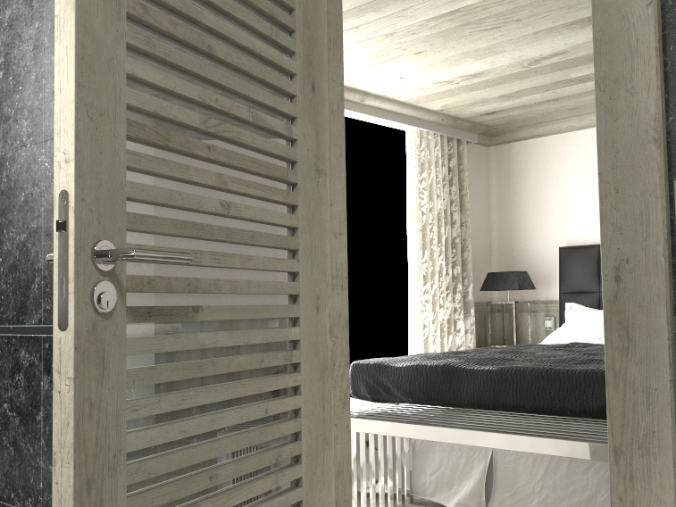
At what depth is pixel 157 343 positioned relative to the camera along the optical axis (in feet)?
5.72

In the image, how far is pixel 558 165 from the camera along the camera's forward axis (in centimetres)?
710

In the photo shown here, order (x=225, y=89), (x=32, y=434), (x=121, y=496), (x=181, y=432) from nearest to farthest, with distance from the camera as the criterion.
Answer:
(x=121, y=496) → (x=181, y=432) → (x=225, y=89) → (x=32, y=434)

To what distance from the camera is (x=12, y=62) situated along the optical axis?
2.64 metres

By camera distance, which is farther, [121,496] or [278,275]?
[278,275]

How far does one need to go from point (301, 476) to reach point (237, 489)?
32 cm

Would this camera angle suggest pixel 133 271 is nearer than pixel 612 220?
No

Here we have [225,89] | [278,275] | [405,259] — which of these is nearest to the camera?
[225,89]

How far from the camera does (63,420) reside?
1.53 metres

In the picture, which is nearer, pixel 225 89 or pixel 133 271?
pixel 133 271

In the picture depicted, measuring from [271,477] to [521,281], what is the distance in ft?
16.7

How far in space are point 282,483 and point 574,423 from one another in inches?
71.0

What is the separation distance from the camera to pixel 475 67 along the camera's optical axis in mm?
5448

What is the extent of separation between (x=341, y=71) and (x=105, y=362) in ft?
4.54

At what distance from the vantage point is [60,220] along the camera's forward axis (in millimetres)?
1559

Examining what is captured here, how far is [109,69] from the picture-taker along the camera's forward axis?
1.65 metres

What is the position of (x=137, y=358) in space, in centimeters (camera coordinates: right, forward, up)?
(-42, 172, -22)

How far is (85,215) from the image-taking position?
1.57m

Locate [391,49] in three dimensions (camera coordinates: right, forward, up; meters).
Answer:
(0.35, 5.09, 1.33)

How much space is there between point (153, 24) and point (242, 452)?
41.9 inches

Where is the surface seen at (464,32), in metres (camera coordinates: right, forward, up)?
(0.78, 4.76, 1.36)

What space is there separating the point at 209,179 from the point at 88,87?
412mm

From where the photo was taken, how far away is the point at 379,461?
14.0ft
